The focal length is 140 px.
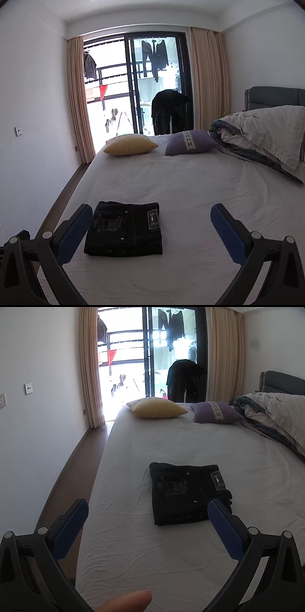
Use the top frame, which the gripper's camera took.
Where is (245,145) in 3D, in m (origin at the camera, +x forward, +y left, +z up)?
(0.914, -0.683, 0.064)

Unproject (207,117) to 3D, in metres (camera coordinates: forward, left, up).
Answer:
(2.446, -0.980, 0.635)

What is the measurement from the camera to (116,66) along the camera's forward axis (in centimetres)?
297.9

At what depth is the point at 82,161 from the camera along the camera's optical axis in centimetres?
299.4

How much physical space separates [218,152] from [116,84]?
120.65 inches

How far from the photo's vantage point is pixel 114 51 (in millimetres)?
2782

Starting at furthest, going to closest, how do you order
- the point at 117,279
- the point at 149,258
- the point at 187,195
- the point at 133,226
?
the point at 187,195, the point at 133,226, the point at 149,258, the point at 117,279

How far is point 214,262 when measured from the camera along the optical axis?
300 millimetres

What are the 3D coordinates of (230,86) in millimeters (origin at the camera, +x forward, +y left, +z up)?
(2261, -1457, 1273)

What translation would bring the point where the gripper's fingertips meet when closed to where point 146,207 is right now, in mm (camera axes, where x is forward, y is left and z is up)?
(416, 23, -168)

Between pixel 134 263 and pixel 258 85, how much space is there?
237.9cm

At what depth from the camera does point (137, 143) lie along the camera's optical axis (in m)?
1.137

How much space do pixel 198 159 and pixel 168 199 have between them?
1.642 ft

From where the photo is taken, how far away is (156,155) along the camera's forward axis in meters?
1.139

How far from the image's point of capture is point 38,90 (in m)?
1.374

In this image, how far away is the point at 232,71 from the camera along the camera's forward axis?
2048mm

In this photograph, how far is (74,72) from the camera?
230.3 cm

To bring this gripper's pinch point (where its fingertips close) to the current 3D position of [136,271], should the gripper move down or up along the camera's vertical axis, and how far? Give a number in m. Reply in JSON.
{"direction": "down", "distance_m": 0.285}

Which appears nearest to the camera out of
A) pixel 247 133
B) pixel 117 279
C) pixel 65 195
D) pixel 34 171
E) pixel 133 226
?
pixel 117 279

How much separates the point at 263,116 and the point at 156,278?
1.126m

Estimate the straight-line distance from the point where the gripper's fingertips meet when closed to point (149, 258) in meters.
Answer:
0.343

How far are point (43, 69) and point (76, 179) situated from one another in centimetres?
200.1

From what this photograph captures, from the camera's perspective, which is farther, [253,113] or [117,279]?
[253,113]

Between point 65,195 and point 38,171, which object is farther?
point 65,195

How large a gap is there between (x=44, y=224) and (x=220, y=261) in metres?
1.949

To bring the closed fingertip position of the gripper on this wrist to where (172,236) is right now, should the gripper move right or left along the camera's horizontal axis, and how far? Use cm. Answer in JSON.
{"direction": "right", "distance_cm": 6.8}

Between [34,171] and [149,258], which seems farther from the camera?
[34,171]
